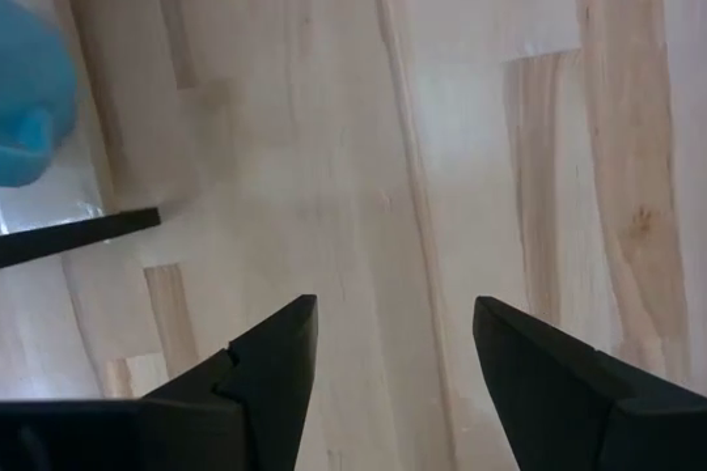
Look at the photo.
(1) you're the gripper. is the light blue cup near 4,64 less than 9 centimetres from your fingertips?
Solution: no
